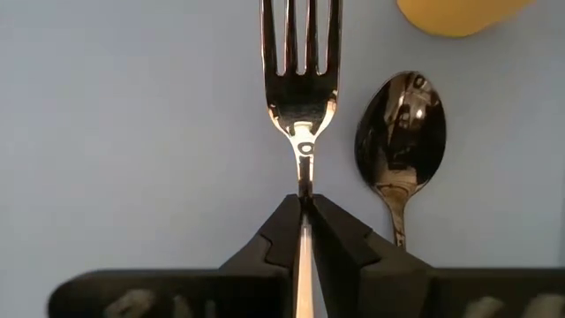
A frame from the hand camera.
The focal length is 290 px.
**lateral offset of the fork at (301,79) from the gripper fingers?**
Left by 0.4 cm.

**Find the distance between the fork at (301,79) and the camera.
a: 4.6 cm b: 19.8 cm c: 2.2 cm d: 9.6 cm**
d

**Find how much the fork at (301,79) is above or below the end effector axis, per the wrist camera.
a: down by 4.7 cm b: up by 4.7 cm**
b

